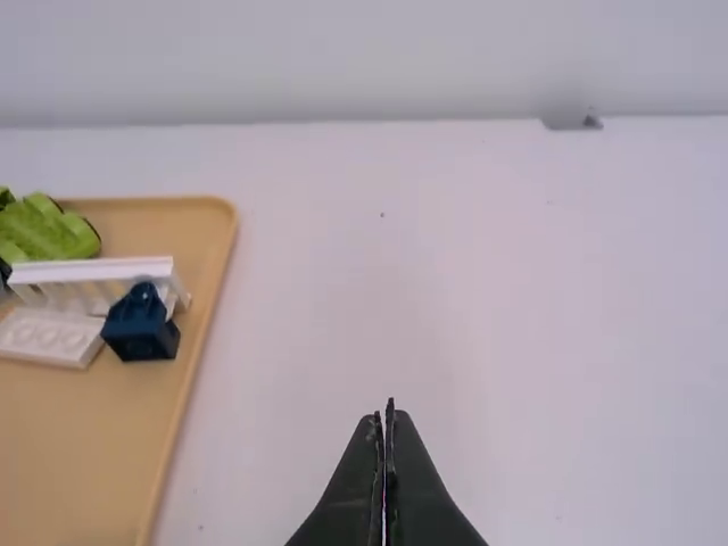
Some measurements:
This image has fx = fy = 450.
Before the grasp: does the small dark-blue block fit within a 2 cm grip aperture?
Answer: No.
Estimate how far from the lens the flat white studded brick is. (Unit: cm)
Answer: Somewhere near 26.8 cm.
